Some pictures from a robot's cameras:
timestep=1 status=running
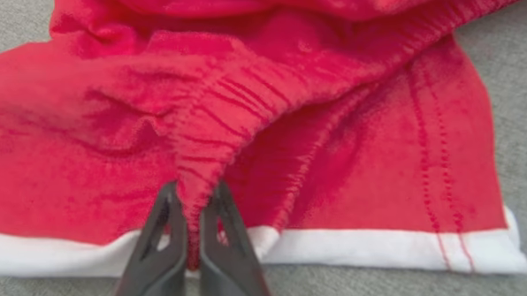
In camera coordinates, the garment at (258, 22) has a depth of 0.146 metres.
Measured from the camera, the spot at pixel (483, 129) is 0.140 metres away.
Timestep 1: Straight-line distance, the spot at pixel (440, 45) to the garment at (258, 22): 0.063 metres.
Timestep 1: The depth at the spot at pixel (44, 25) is 0.213 metres.
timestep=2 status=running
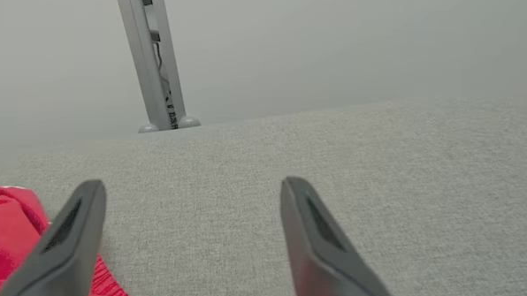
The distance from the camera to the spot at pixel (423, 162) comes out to 0.354 metres.
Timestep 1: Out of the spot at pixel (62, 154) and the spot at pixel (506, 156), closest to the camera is the spot at pixel (62, 154).
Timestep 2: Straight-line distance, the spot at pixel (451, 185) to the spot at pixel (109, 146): 0.294 metres.
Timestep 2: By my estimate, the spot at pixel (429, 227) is 0.289 metres from the camera.
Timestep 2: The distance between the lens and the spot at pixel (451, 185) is 0.326 metres.
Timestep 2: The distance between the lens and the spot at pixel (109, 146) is 0.415 metres.
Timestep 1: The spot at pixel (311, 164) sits 0.138 metres from the camera.
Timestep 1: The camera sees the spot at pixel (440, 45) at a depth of 0.158 metres.
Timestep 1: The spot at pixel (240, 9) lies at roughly 0.141 metres from the camera.
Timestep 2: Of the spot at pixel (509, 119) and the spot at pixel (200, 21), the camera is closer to the spot at pixel (509, 119).
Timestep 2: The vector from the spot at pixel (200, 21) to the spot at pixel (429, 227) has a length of 0.476 metres.
